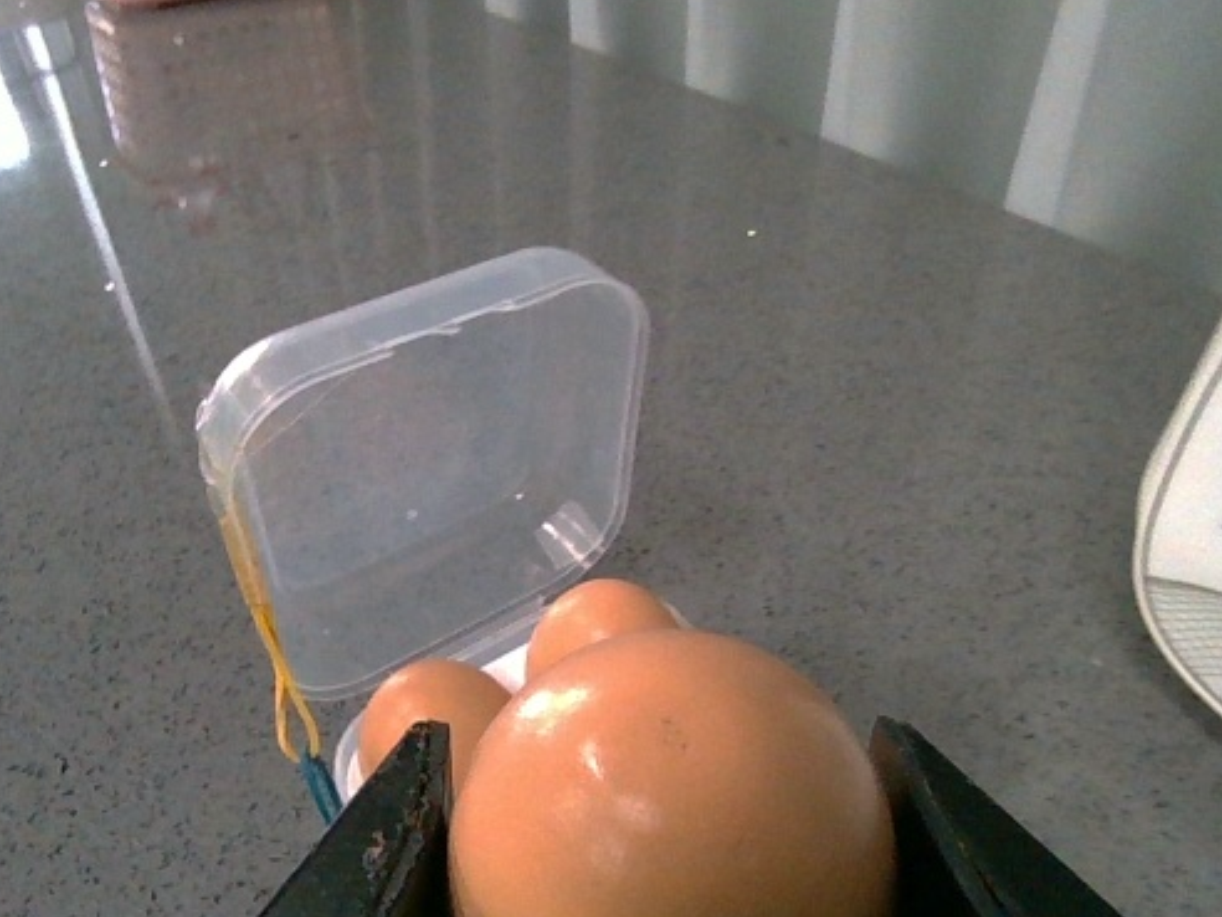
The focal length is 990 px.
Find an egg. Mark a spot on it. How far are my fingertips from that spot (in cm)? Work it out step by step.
Where the fingertips would meet: pixel (636, 759), depth ~ 10.0 cm
Egg: pixel (669, 848), depth ~ 7.4 cm
Forward = object depth - fingertip depth = 7.4 - 10.0 = -2.6 cm
Right of the fingertips ~ 0.0 cm
Down from the fingertips ~ 0.1 cm
Straight-line distance = sqrt(forward**2 + right**2 + down**2) = sqrt((-2.6)**2 + 0.0**2 + 0.1**2) = 2.6 cm
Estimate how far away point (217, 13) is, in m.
1.019
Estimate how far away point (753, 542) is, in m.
0.352
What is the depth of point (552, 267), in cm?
21.3
